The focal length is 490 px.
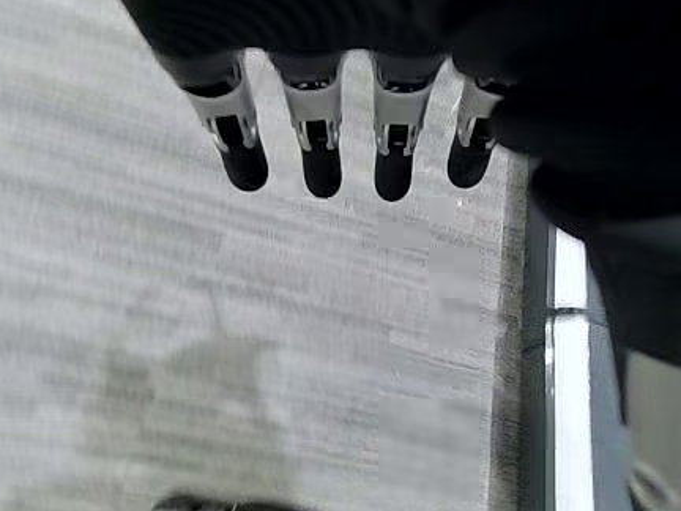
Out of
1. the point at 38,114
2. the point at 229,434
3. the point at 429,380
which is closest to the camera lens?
the point at 229,434

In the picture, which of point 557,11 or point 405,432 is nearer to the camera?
point 557,11

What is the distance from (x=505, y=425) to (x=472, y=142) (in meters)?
0.54

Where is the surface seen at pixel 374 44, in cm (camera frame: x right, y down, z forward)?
(0.6, -3.5, 8.6)

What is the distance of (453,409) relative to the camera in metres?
0.60

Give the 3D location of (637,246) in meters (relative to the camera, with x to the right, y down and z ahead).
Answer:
(0.029, -0.001, 0.045)

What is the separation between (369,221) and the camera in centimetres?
69.5

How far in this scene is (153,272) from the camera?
607 mm

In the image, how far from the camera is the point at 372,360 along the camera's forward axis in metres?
0.61

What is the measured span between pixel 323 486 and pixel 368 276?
0.27 meters

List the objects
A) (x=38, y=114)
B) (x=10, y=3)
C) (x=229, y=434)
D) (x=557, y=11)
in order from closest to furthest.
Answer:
(x=557, y=11) < (x=229, y=434) < (x=38, y=114) < (x=10, y=3)

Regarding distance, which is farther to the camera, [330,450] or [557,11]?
[330,450]

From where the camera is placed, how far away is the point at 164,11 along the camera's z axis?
0.08 m

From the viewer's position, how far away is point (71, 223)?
61.5cm

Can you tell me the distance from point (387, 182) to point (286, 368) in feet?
1.45

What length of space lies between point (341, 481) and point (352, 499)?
2.3cm

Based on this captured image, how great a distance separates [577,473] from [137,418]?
0.46 metres

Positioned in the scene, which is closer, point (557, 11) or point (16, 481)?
point (557, 11)

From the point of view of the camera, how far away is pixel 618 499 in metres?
0.44

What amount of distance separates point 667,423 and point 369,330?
572 mm

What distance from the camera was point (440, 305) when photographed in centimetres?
66.0

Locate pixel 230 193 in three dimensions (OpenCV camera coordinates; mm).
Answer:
(-141, -80, 671)

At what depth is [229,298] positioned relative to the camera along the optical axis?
0.61 meters
